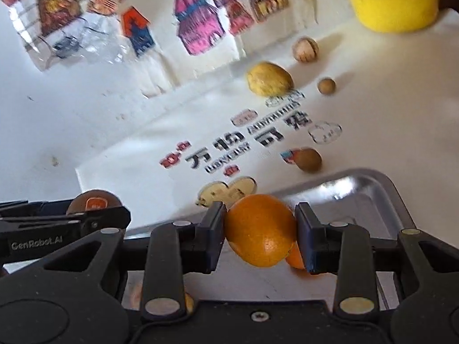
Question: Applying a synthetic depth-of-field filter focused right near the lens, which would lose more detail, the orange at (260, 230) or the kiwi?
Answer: The kiwi.

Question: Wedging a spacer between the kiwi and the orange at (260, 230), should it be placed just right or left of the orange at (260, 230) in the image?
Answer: Left.

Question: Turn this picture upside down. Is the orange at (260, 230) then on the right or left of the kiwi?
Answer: Left.

